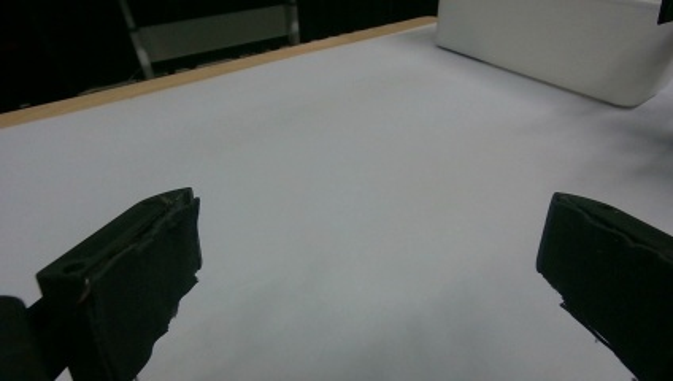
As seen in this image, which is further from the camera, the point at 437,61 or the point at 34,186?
the point at 437,61

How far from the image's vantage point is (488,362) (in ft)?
0.526

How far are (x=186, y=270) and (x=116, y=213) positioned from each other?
193 millimetres

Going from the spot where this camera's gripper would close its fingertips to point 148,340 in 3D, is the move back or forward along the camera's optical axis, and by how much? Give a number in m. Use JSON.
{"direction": "back", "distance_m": 0.045}

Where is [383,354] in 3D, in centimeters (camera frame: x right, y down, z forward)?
(2.2, 7.8, 16.3)

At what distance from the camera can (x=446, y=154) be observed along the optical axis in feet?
0.950

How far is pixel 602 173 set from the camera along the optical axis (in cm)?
26.8

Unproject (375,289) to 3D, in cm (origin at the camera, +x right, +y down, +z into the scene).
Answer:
(2.1, 5.4, 19.1)

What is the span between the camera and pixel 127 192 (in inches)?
9.99

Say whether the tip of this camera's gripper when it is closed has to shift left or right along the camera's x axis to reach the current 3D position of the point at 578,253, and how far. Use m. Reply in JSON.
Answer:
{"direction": "right", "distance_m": 0.045}

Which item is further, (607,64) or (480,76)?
(480,76)

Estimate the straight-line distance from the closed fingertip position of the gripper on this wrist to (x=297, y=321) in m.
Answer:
0.092

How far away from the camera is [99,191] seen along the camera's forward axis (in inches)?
10.04

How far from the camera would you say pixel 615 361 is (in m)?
0.161

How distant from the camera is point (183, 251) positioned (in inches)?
3.19

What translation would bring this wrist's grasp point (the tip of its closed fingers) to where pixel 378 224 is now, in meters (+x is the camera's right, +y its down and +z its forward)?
(0.018, 0.015, 0.115)

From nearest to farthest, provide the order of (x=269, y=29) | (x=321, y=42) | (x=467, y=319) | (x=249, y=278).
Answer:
(x=467, y=319)
(x=249, y=278)
(x=321, y=42)
(x=269, y=29)

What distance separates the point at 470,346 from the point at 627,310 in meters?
0.111

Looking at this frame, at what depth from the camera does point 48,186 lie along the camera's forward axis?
0.260 m

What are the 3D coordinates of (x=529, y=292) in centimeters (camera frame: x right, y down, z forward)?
(10.6, 5.6, 18.9)

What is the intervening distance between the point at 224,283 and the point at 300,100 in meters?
0.229

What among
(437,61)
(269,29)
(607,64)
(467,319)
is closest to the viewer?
(467,319)

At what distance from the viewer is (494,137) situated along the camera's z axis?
0.309 meters

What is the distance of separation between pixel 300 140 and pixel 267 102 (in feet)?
0.286

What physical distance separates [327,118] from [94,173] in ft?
0.668

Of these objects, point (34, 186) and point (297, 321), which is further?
point (34, 186)

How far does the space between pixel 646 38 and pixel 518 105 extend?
0.368 feet
